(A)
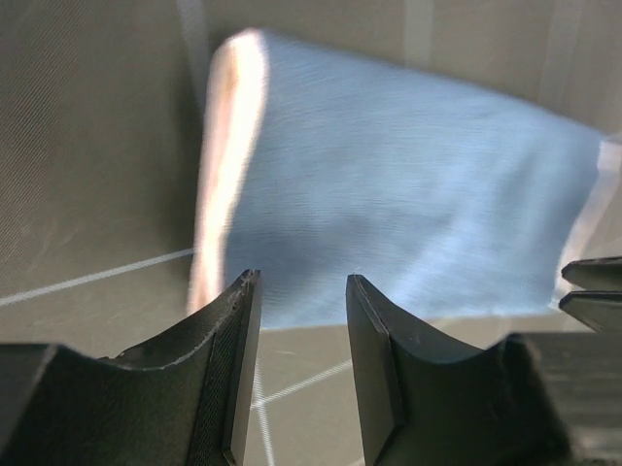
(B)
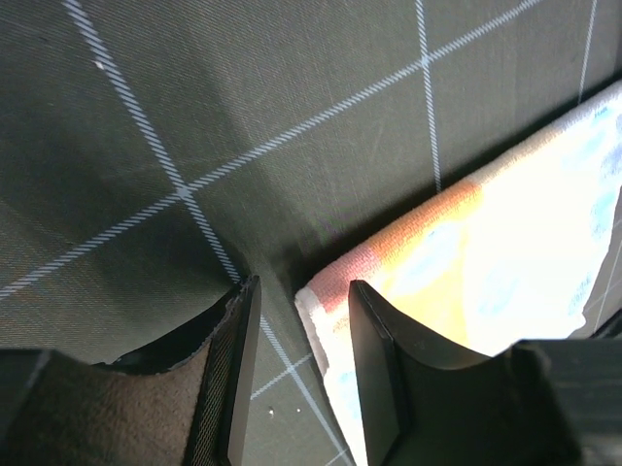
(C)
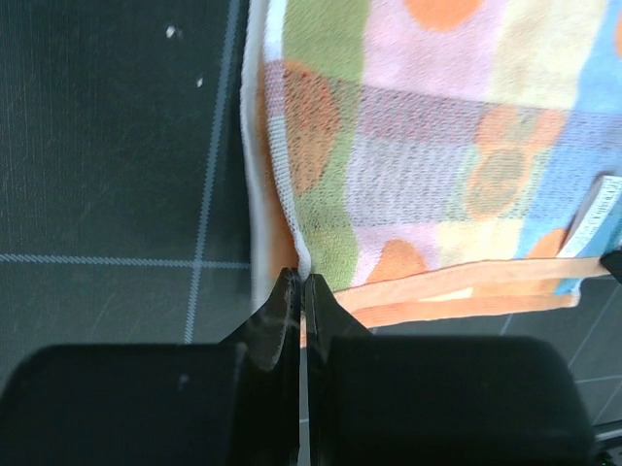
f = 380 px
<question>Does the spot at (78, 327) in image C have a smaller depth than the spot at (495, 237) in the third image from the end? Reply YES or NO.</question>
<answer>YES</answer>
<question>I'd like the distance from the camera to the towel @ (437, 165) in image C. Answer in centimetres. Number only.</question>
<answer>17.2</answer>
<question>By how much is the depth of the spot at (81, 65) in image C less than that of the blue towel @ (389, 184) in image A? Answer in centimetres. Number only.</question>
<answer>7.0</answer>
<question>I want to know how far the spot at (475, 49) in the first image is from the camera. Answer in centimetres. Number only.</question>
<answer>19.9</answer>
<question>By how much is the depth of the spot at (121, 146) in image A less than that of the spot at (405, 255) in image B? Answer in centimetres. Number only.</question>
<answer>3.3</answer>
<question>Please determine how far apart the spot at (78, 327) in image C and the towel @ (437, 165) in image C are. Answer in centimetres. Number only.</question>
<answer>17.0</answer>
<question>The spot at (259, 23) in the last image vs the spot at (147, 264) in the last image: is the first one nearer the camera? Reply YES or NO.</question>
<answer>YES</answer>
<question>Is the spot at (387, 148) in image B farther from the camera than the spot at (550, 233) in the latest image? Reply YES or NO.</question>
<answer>NO</answer>
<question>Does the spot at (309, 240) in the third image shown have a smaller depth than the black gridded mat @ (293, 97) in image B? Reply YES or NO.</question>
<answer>NO</answer>
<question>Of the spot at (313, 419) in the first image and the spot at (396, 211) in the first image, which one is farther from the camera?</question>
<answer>spot at (313, 419) in the first image</answer>
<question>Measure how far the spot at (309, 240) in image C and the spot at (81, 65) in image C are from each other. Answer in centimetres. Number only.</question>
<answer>10.2</answer>
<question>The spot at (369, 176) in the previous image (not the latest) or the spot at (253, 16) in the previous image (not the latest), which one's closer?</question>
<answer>spot at (253, 16) in the previous image (not the latest)</answer>
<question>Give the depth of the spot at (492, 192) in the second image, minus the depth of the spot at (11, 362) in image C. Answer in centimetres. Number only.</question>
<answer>3.4</answer>
